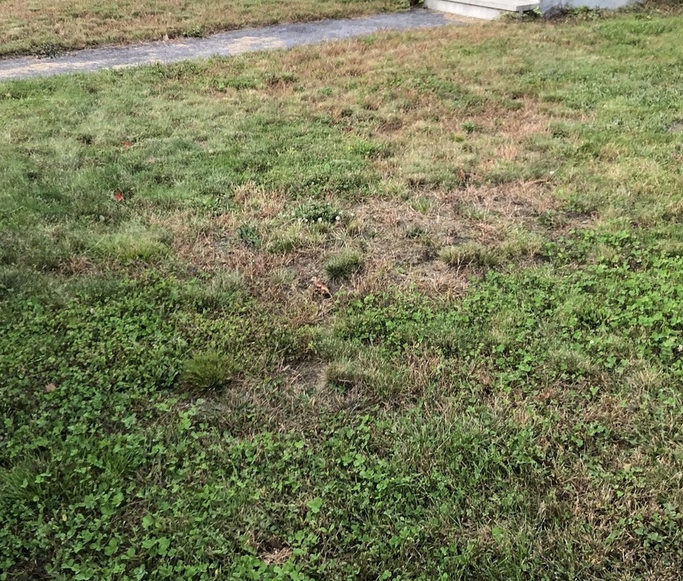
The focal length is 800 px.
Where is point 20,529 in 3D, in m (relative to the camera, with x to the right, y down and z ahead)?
(-0.87, 0.64, 2.19)

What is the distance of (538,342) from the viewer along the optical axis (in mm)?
2929

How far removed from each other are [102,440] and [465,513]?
1116mm

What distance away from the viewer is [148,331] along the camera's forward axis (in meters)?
3.03

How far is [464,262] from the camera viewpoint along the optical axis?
11.7ft

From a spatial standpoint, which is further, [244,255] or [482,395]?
[244,255]

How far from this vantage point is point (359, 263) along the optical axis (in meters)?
3.55

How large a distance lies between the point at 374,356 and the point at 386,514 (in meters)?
0.77

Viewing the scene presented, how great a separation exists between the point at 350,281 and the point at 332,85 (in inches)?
123

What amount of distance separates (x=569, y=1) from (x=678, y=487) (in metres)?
7.79

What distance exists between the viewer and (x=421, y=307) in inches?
125

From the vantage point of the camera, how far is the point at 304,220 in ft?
12.9

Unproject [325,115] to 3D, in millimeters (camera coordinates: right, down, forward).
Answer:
(-112, -1199, 5466)

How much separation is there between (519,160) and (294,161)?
132 centimetres

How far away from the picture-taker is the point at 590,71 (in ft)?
21.3

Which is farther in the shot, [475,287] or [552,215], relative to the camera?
[552,215]

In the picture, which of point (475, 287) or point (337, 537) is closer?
point (337, 537)

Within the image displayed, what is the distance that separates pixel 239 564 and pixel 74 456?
2.21ft

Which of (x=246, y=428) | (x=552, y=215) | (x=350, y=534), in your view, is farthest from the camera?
(x=552, y=215)

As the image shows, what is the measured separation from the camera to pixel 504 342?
2.93 m

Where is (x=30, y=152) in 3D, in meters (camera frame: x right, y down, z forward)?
(-1.87, -0.83, 4.79)

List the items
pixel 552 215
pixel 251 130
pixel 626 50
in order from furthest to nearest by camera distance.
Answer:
pixel 626 50
pixel 251 130
pixel 552 215

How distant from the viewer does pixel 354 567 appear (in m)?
2.06
